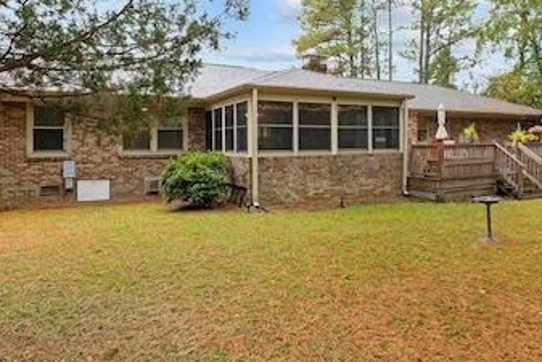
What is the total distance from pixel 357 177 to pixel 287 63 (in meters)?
18.4

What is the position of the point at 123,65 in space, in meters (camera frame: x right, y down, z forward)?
(-1.09, -0.89, 3.22)

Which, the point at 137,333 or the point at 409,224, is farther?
the point at 409,224

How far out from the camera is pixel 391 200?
11326 millimetres

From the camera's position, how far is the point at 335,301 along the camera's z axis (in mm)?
4247

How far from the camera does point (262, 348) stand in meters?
3.39

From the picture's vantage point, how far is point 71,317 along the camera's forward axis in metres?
4.16

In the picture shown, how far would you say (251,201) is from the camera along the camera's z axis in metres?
10.1

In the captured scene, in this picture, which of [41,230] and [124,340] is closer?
[124,340]

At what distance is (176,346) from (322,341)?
1133mm

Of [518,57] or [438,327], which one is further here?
[518,57]

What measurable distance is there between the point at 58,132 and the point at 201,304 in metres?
9.33

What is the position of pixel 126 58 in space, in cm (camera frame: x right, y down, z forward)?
(-106, -93, 320)

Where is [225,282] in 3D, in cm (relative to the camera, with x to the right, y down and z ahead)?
(-47, 111, 497)

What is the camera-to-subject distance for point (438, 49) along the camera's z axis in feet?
82.8

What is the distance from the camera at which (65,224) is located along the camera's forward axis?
872cm

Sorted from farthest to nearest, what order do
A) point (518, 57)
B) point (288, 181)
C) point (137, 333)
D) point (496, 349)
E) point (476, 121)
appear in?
point (518, 57), point (476, 121), point (288, 181), point (137, 333), point (496, 349)

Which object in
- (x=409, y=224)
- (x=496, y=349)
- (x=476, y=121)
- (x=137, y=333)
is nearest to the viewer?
(x=496, y=349)

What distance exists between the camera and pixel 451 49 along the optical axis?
2533 centimetres

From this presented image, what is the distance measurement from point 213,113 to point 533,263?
31.1ft

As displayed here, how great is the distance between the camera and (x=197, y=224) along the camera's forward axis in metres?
8.39

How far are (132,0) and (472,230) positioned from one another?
6.44 meters

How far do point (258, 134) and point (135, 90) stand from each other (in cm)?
681
